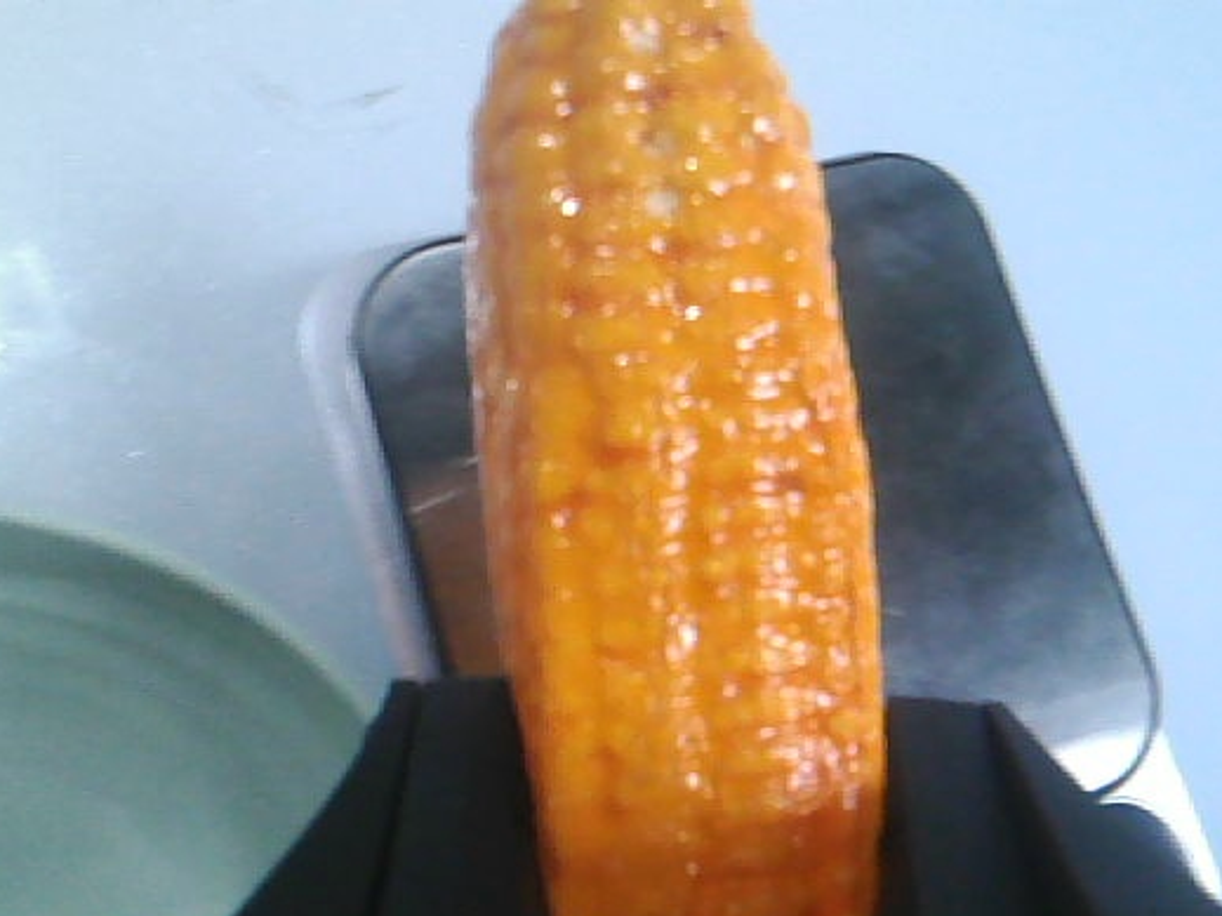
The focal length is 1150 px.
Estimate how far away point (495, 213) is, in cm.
10.0
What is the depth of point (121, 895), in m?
0.200
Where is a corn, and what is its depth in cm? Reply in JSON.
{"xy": [674, 476], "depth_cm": 9.3}
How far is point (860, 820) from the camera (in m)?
0.097
